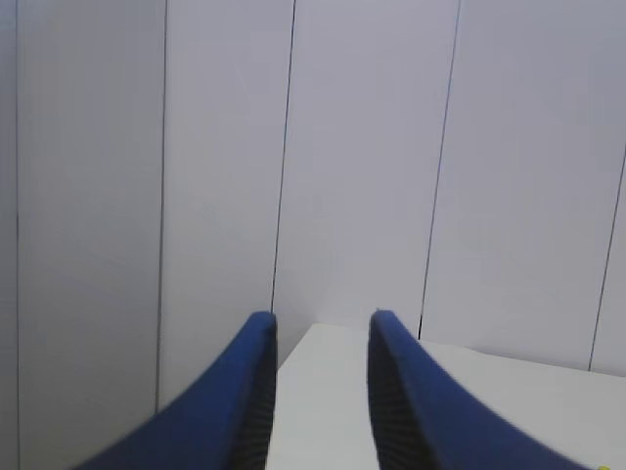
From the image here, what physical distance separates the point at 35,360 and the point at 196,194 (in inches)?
19.67

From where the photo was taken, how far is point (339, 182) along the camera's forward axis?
1120 mm

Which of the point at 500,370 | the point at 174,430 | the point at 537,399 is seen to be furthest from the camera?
the point at 500,370

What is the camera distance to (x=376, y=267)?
113.8cm

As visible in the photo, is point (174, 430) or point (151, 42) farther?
point (151, 42)

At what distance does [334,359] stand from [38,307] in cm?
63.1

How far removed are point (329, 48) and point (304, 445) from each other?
2.623 ft

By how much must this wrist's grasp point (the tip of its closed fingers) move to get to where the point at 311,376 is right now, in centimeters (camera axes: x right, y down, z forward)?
(-0.7, 26.8, 79.7)

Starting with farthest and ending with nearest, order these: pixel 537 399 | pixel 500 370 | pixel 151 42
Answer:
pixel 151 42 > pixel 500 370 > pixel 537 399

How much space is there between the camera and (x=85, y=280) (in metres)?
1.112

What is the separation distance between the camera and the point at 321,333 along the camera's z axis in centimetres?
114.3

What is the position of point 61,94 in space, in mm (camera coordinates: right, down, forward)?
(-513, -252, 985)

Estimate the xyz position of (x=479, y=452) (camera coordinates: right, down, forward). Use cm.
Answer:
(2.2, 3.1, 6.4)

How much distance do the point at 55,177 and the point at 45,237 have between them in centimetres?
12.6

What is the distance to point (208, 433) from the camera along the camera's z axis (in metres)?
0.069

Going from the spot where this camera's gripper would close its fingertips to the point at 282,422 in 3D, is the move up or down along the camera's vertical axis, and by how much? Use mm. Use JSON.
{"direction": "down", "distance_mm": 286}

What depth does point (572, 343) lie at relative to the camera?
42.06 inches

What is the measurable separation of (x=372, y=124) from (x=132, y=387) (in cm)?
92.0

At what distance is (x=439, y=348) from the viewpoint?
1.129 metres

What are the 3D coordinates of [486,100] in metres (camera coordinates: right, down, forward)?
(0.360, -0.247, 1.009)

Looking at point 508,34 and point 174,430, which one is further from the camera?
point 508,34

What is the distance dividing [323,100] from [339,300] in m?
0.475

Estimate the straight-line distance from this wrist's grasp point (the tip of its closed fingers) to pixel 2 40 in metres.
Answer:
0.969

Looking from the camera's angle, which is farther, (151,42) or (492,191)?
(151,42)

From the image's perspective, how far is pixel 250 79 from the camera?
3.700ft

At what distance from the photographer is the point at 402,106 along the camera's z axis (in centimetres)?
105.4

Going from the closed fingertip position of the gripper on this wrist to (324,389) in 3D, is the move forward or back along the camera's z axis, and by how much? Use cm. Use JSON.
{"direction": "forward", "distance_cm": 75.5}
